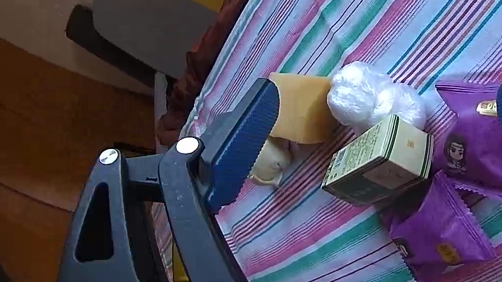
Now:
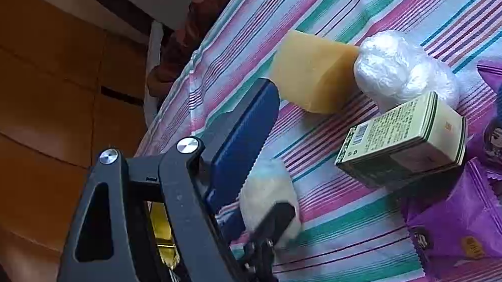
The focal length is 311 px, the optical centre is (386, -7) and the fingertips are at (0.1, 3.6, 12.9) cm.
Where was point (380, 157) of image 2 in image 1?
[355, 177]
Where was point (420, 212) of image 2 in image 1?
[399, 224]
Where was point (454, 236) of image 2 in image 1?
[430, 244]
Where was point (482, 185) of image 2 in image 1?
[451, 195]
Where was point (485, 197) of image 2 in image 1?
[455, 206]
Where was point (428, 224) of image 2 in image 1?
[406, 235]
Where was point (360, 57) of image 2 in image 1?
[331, 89]
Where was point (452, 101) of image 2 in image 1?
[419, 120]
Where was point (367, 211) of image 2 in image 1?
[361, 228]
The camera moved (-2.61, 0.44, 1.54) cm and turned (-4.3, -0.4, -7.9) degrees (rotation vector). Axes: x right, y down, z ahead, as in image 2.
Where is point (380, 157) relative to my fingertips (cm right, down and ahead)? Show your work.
In image 1: (355, 177)
Lens distortion: too large to triangulate
Estimated depth ~ 14.1 cm
Right of the camera ~ -0.3 cm
Down from the camera ~ 8.3 cm
From the fingertips = (right, down, depth) - fingertips = (-0.3, 8.3, 14.1) - (0.1, 3.6, 12.9) = (-0.4, 4.7, 1.2) cm
Between the fingers? no
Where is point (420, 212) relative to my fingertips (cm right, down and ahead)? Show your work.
In image 1: (399, 224)
Lens distortion: too large to triangulate
Estimated depth ~ 13.2 cm
Right of the camera ~ 1.7 cm
Down from the camera ~ 11.4 cm
From the fingertips = (right, down, depth) - fingertips = (1.7, 11.4, 13.2) - (0.1, 3.6, 12.9) = (1.6, 7.8, 0.3) cm
Between the fingers? no
